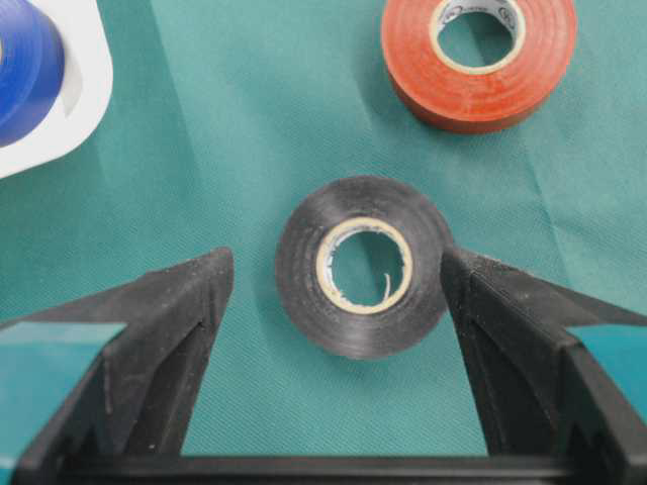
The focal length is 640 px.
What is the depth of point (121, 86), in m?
0.288
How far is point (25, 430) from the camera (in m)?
0.091
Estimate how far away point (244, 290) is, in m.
0.269
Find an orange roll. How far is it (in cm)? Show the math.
Position in the image: (404, 60)
Edges: (387, 66), (566, 66)
Span in the image = 566 - 387 = 179 px
Real span ~ 6.7 cm
Depth = focal length * real span / span in the image = 640 * 6.7 / 179 = 24.0 cm
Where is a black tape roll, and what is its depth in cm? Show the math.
Position in the image: (303, 273)
Edges: (352, 358), (371, 177)
Span in the image = sqrt((371 - 352)**2 + (358 - 177)**2) = 182 px
Real span ~ 6.9 cm
Depth = focal length * real span / span in the image = 640 * 6.9 / 182 = 24.3 cm
